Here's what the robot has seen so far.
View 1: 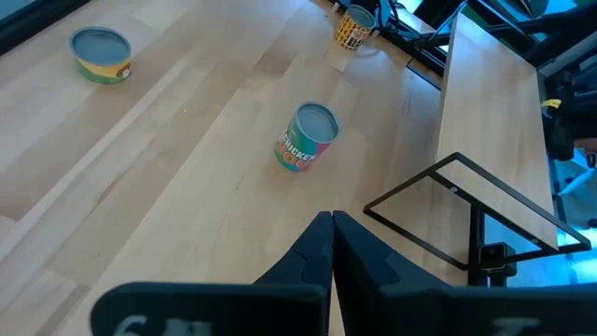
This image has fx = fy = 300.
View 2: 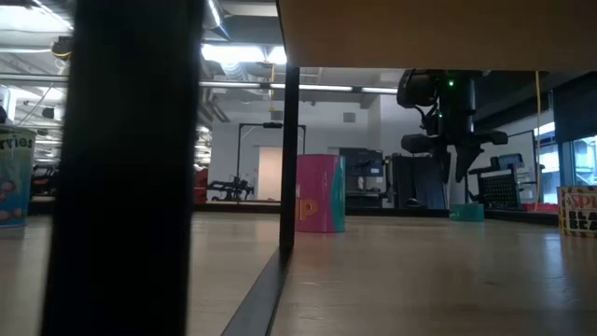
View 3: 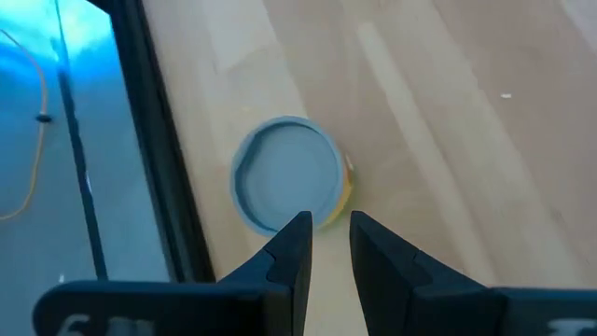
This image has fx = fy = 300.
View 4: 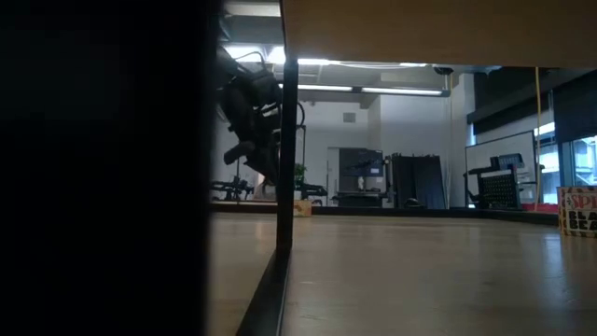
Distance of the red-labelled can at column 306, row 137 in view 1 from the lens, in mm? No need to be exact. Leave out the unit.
380
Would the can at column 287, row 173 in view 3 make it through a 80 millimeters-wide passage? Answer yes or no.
yes
